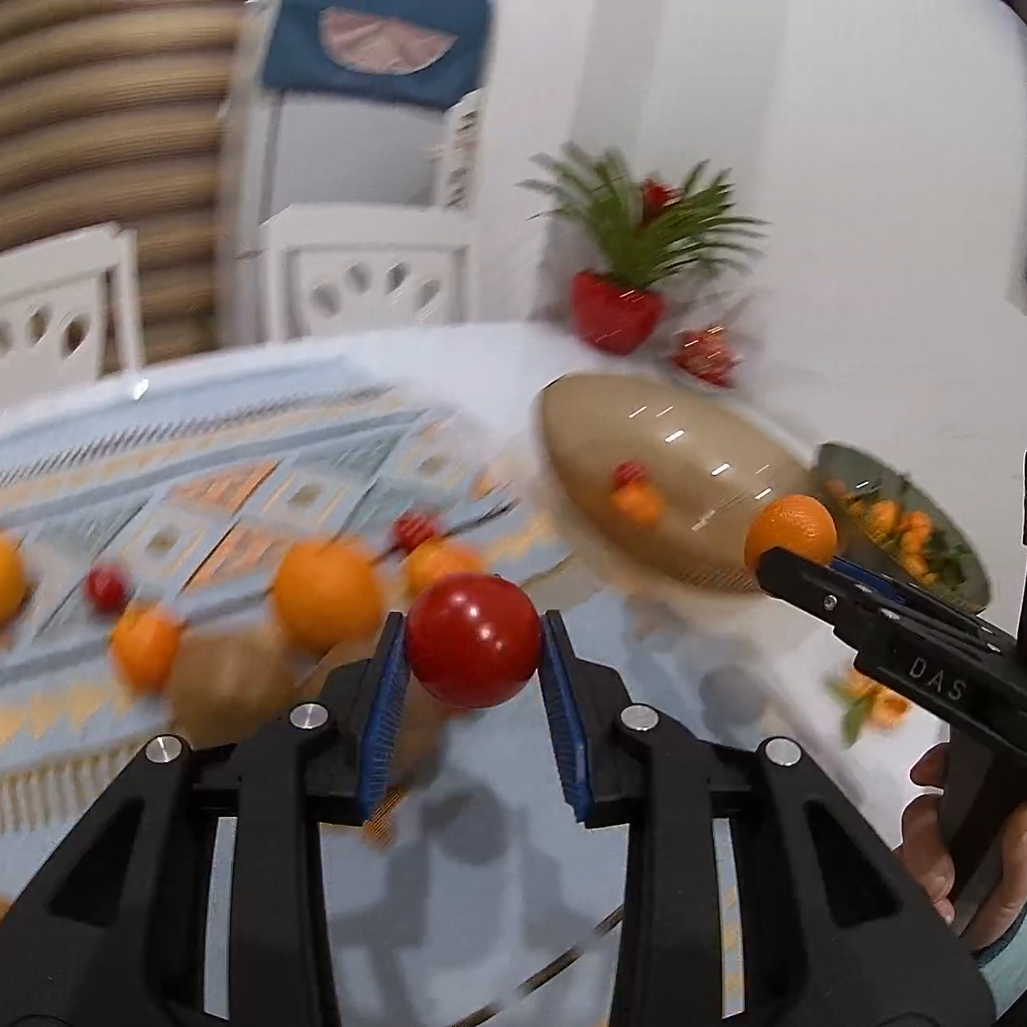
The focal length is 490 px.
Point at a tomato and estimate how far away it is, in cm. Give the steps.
Pixel: (472, 633)
Opposite edges: (406, 641), (541, 641)
Size in pixels = 541 - 406 = 135 px
Physical size: about 3.1 cm
Depth = focal length * physical size / size in pixels = 490 * 3.1 / 135 = 11.3 cm
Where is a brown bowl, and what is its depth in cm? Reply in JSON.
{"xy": [718, 468], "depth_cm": 42.5}
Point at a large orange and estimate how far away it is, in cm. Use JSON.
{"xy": [328, 597], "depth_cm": 20.1}
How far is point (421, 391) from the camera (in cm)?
48.1
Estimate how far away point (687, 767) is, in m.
0.064
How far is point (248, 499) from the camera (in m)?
0.295
